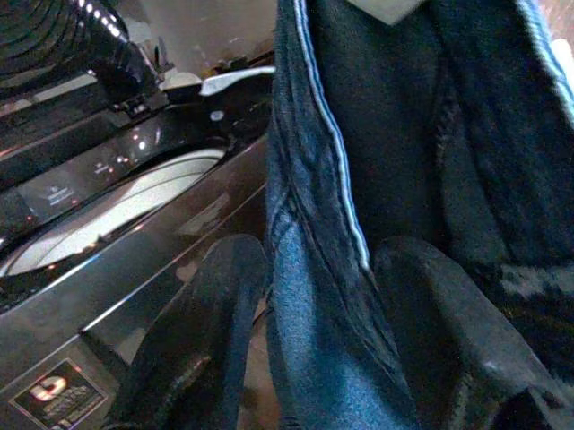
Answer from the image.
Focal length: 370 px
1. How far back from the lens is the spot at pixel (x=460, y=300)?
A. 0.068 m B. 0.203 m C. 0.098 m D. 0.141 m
A
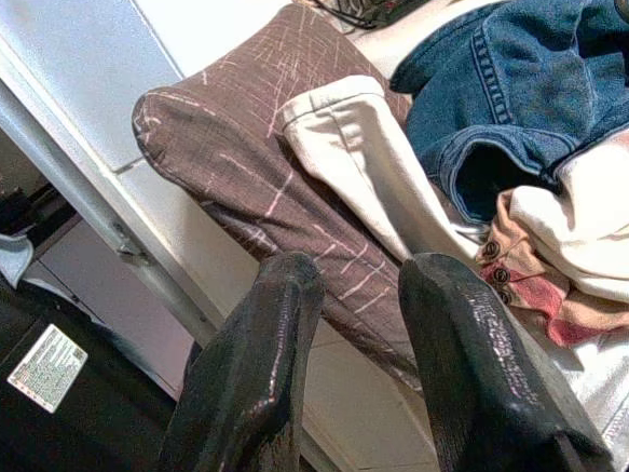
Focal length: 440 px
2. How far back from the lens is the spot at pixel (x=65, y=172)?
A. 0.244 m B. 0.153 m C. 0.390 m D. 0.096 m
C
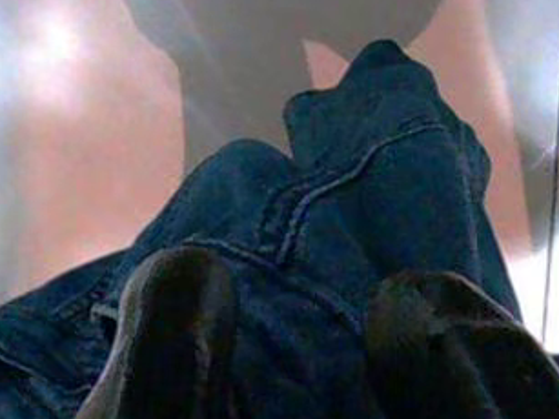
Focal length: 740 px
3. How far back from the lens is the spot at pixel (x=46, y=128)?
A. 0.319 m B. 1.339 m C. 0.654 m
C
